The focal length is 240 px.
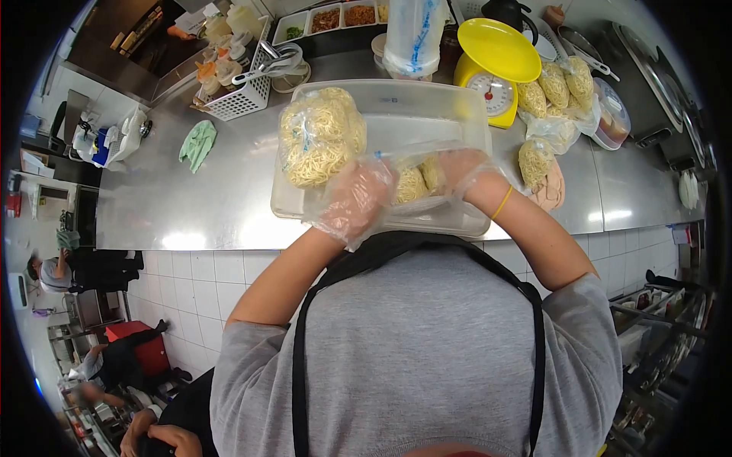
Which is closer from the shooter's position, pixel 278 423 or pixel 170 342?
pixel 278 423

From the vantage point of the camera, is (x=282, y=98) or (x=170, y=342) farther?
(x=170, y=342)

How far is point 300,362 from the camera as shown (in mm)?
155

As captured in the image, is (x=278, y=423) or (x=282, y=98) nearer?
(x=278, y=423)

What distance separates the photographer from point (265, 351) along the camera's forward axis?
20.5 cm

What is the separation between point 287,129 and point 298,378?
0.315 meters

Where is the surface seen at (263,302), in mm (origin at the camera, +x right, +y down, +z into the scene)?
(-132, 92, 275)

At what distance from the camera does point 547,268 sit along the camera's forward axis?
0.221 m

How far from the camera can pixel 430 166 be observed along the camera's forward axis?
1.225 feet

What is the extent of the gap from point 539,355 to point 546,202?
39.3 centimetres

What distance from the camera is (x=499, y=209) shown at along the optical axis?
0.794ft

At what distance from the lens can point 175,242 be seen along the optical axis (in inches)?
61.74

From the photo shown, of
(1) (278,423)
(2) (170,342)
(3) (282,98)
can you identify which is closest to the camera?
(1) (278,423)

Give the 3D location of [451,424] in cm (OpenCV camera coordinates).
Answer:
(5.6, 12.6, 10.7)

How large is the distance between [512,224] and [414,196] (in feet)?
0.569

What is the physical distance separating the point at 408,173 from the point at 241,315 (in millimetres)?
336

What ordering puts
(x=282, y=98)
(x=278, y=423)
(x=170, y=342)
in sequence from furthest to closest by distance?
(x=170, y=342)
(x=282, y=98)
(x=278, y=423)

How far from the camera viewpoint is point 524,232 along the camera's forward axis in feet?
0.755

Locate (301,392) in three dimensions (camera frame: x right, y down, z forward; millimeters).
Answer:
(-47, 116, 136)

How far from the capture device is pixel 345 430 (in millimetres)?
114

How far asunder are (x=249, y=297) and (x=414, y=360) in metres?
0.234

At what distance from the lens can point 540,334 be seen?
0.135 m

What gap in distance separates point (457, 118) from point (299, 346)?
485 millimetres
